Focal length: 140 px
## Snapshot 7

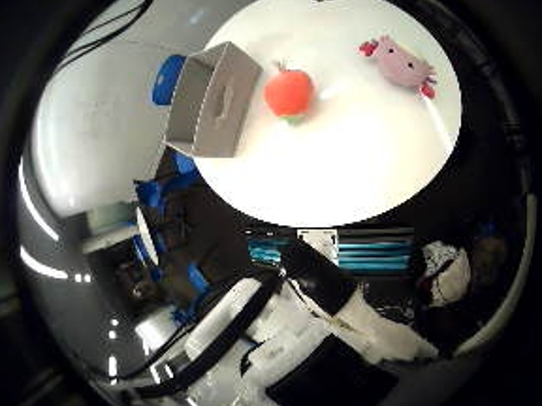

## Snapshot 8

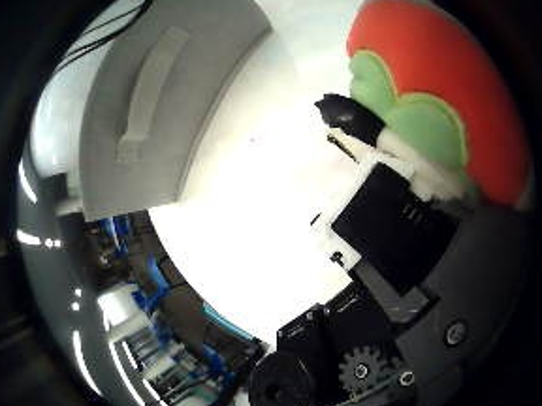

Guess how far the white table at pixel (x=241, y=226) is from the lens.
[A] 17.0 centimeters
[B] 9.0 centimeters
A
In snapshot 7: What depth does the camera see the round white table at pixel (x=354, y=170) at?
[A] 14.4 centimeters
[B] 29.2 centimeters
B
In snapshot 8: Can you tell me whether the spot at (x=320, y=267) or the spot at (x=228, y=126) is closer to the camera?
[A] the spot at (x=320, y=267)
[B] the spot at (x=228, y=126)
A
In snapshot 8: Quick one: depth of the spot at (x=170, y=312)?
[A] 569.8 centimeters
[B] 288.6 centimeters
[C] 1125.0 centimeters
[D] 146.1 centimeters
B
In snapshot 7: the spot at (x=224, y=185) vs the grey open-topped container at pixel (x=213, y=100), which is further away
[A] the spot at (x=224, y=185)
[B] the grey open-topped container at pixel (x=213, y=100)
A
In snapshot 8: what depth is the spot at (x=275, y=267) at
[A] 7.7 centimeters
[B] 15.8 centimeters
B
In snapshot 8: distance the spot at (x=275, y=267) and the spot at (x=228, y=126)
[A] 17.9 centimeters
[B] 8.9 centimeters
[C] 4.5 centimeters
A
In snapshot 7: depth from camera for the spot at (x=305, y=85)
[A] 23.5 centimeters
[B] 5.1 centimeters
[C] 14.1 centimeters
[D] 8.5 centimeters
A
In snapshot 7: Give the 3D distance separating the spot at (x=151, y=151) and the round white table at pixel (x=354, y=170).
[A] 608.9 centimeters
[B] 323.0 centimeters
B
